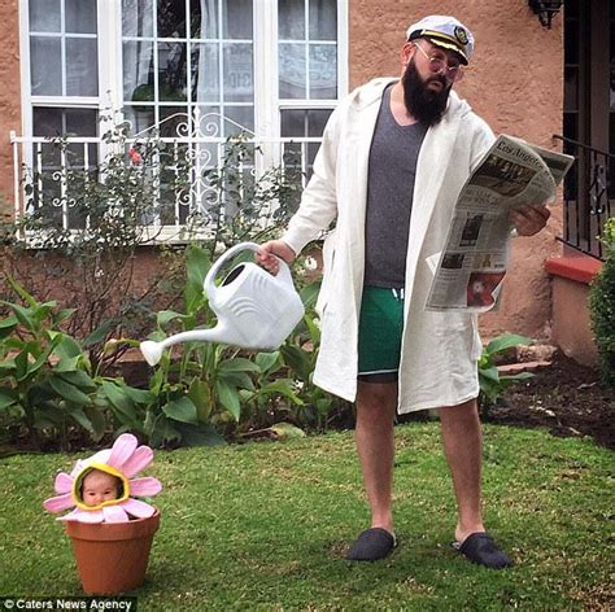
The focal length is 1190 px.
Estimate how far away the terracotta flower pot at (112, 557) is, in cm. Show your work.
Opposite edges: (64, 522), (160, 522)
Actual span ≈ 29.8 cm
Apparent span = 160 - 64 = 96 px
Distance = focal length · actual span / apparent span = 1190 · 29.8 / 96 = 369.4 cm
